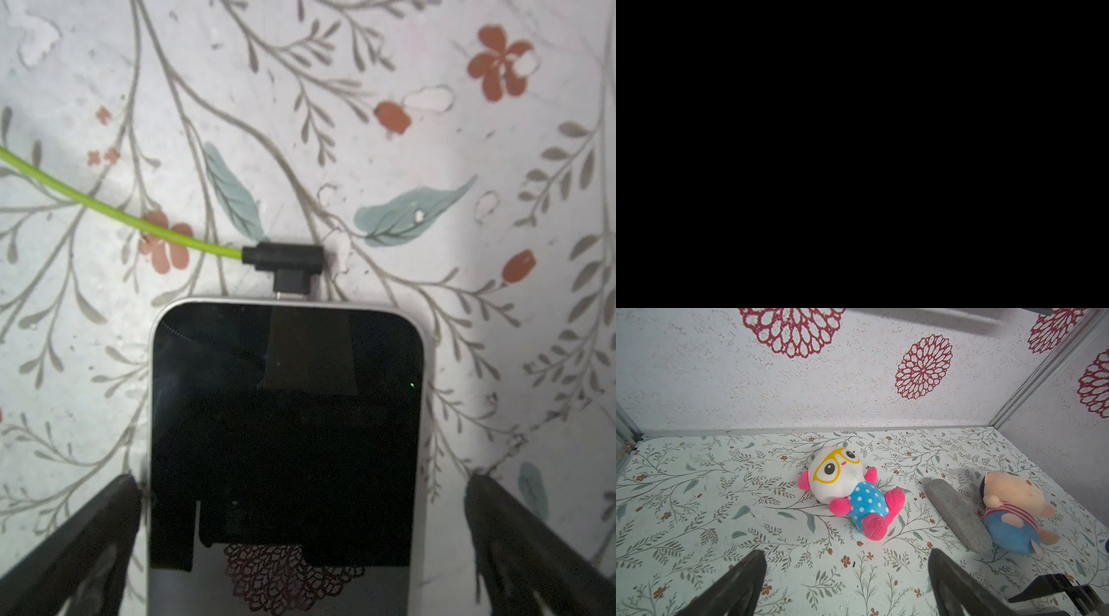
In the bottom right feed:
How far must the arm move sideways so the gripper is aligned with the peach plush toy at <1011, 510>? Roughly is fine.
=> 0.33 meters to the right
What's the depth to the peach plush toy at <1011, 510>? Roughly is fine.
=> 0.35 meters
